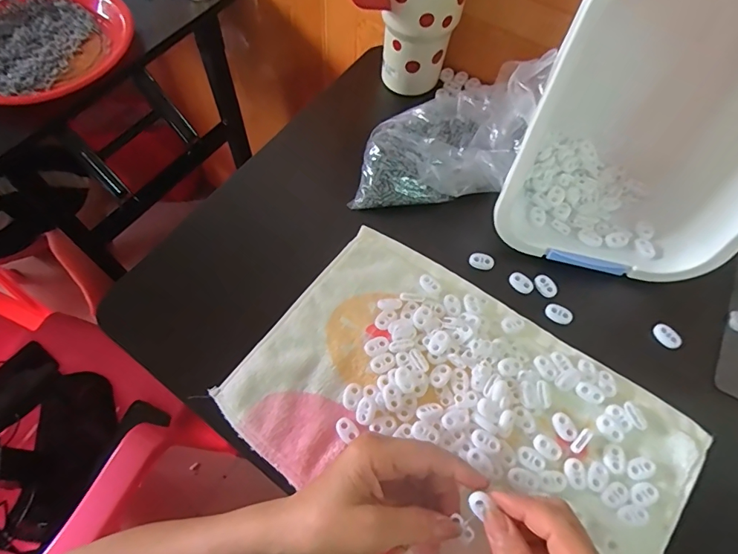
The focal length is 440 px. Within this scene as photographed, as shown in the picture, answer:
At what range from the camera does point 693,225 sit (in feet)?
1.408

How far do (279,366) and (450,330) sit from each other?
15.2cm

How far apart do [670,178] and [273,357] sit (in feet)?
1.385

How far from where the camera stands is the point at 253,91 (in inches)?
35.55

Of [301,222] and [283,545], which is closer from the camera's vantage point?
[283,545]

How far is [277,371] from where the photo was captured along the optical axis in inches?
14.54

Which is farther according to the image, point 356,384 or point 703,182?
point 703,182

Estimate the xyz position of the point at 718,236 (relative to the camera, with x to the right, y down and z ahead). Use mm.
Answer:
(290, -34, 401)

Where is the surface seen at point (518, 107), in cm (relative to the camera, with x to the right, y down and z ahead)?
(13.5, -15.6, 42.2)

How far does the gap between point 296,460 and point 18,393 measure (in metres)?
0.769

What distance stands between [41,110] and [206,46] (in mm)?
280

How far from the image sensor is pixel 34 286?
1.265m

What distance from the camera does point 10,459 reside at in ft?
2.343

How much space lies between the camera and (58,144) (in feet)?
2.299

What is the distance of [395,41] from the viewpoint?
49.5 centimetres

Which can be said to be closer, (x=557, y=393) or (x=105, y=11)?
(x=557, y=393)

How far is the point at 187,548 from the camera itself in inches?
12.10

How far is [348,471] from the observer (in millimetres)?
283

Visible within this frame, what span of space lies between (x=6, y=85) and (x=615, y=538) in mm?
801

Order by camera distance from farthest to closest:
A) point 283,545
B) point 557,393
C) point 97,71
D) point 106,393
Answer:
point 106,393 → point 97,71 → point 557,393 → point 283,545

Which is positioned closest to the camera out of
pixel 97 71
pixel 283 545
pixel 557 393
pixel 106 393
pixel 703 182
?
pixel 283 545

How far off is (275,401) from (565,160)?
37.1cm

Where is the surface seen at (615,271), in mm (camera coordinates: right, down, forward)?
(229, -5, 438)
